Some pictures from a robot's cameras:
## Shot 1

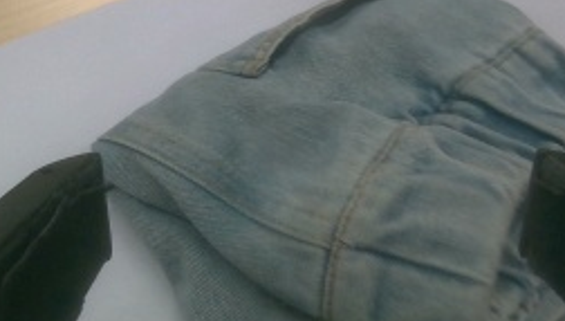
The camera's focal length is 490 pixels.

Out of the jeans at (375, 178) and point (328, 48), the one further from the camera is point (328, 48).
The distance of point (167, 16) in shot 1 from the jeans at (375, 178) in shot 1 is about 179 mm.
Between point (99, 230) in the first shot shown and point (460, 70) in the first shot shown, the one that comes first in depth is point (99, 230) in the first shot shown.
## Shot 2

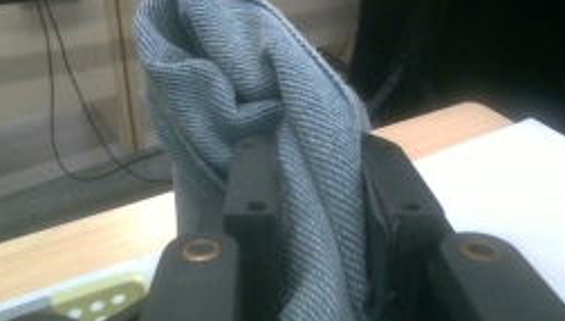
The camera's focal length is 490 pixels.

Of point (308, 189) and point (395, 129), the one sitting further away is point (395, 129).
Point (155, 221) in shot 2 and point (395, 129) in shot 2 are 372 mm apart.
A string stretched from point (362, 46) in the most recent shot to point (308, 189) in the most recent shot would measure 1680 mm.
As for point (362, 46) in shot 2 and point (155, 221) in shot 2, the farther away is point (362, 46) in shot 2.
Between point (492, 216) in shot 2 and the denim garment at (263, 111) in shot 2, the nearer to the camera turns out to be the denim garment at (263, 111) in shot 2.
